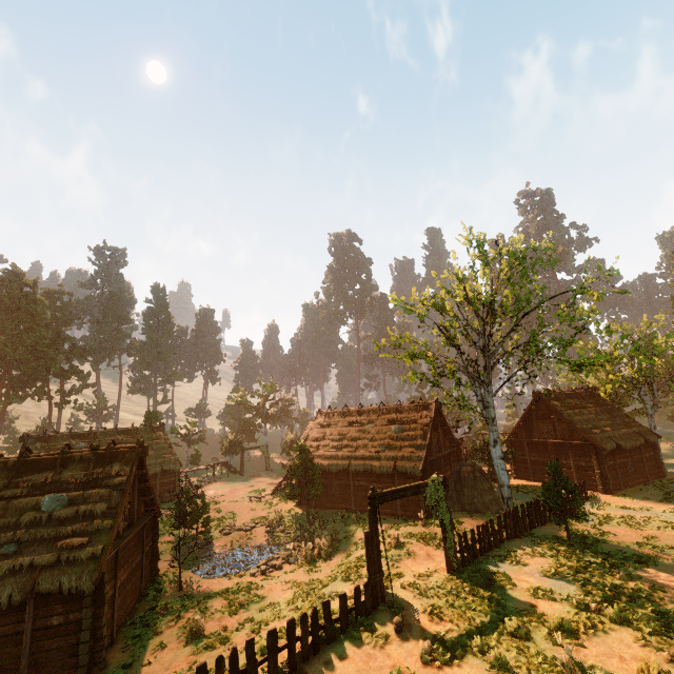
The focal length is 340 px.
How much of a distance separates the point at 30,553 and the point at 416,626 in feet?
48.2

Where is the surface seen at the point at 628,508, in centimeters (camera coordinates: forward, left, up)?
(2209, -1909, -1122)

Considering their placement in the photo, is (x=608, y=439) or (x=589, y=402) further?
(x=589, y=402)

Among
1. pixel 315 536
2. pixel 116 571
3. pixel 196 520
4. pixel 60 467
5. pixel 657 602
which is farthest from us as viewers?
pixel 196 520

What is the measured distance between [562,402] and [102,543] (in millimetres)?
33913

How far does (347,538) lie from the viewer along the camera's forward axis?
874 inches

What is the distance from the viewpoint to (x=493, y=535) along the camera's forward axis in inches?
618

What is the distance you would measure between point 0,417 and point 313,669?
211ft

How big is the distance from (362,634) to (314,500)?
18955 millimetres

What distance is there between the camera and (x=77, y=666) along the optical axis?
12406mm

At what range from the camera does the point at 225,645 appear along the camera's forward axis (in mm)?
12383

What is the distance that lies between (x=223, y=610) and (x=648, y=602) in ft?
53.2

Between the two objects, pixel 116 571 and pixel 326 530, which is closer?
pixel 116 571

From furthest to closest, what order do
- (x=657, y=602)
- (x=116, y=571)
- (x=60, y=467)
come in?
(x=60, y=467)
(x=116, y=571)
(x=657, y=602)

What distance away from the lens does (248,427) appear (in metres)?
59.6

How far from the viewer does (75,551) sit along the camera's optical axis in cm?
1326

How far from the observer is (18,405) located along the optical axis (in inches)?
2854

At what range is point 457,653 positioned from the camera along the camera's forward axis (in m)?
8.98

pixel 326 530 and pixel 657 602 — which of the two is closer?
pixel 657 602

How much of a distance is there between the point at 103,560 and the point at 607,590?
18.3m

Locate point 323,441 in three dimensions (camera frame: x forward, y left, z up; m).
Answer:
(30.19, 1.18, -9.39)

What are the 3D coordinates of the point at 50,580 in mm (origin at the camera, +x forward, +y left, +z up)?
(12461, 10611, -9015)

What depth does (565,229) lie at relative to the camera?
76562 mm
